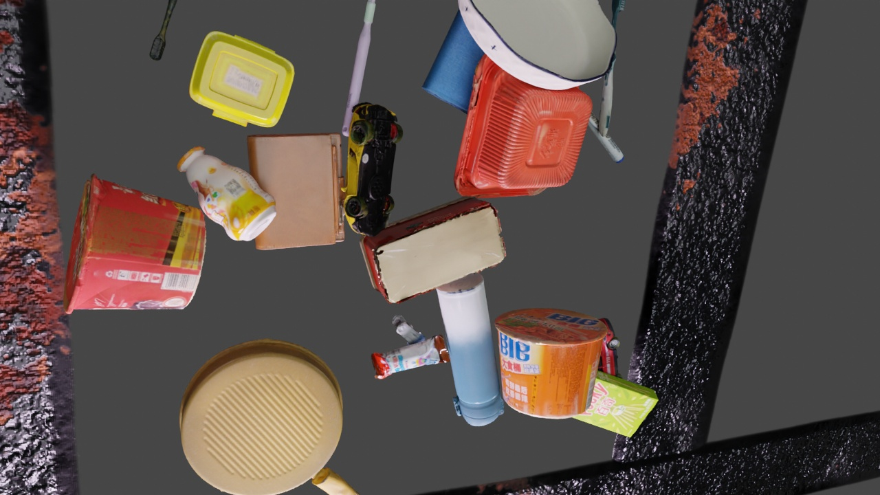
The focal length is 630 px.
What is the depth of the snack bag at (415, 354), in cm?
84.2
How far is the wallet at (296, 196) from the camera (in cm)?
72.8
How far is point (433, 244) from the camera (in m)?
0.75
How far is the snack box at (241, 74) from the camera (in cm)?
64.8
